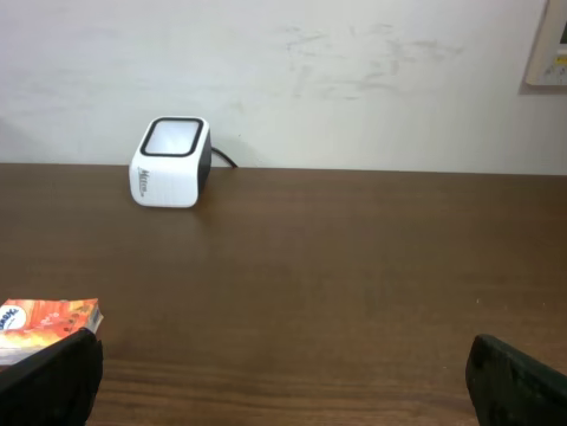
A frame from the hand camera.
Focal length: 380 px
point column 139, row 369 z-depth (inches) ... 11
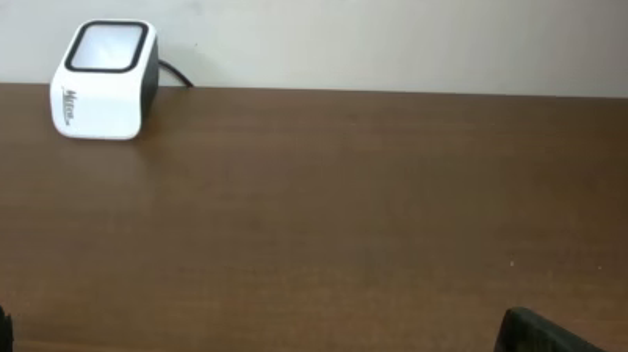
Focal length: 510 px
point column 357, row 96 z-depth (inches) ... 24
